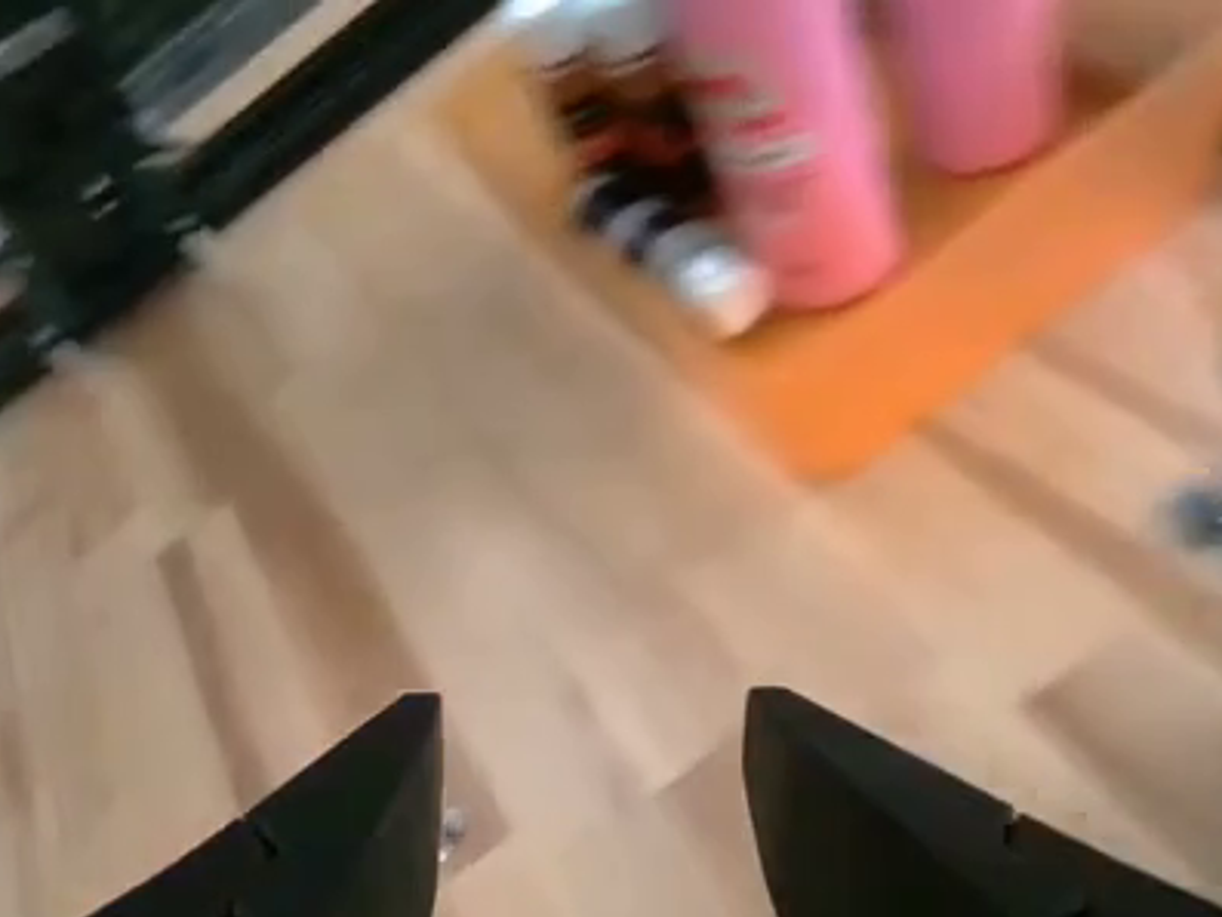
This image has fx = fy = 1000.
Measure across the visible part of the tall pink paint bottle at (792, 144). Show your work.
Physical size ≈ 5.4 cm
Edge pixels: (713, 162), (882, 125)
Size in the image = √((882 − 713)² + (162 − 125)²) = 173 px
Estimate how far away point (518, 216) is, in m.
0.477
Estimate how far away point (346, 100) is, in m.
0.600
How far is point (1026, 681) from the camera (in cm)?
26.9
